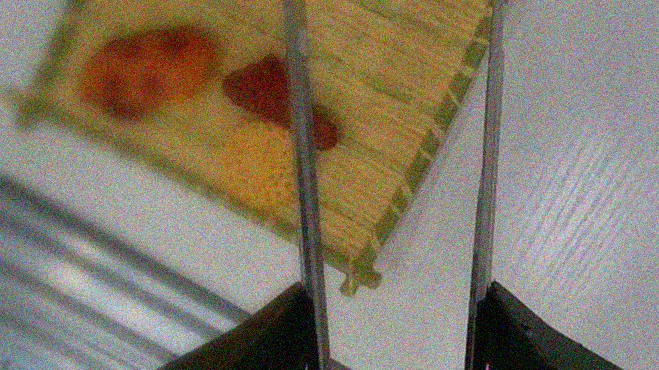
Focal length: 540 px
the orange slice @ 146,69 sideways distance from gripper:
12.8 centimetres to the left
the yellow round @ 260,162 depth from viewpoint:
28.5 centimetres
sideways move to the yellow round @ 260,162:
7.4 centimetres to the left
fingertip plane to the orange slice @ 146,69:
15.1 centimetres
